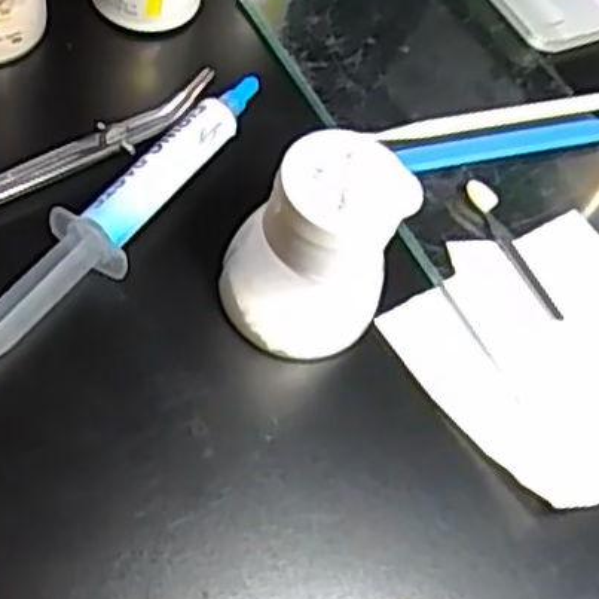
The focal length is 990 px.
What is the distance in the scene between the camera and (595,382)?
34.2cm

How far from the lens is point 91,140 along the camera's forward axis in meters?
0.340

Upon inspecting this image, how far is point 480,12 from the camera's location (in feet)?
1.393

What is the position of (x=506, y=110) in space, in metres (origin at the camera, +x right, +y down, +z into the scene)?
(0.075, -0.071, 0.385)

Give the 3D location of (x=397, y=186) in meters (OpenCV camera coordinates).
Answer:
(0.026, -0.032, 0.283)

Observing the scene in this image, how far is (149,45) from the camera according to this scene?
0.381m

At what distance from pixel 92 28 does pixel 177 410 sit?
0.540ft

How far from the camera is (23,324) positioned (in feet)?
0.983

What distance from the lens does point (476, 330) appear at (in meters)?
0.346

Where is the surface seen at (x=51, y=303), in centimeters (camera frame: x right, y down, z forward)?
(-7.9, 0.2, 30.8)

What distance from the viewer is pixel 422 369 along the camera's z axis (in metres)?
0.332

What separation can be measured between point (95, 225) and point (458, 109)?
0.149 m

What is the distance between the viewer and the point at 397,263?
1.126 feet

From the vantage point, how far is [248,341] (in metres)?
0.322

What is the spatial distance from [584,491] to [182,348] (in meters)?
0.126

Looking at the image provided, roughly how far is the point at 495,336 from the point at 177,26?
0.549 ft

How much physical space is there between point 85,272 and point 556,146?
7.19 inches
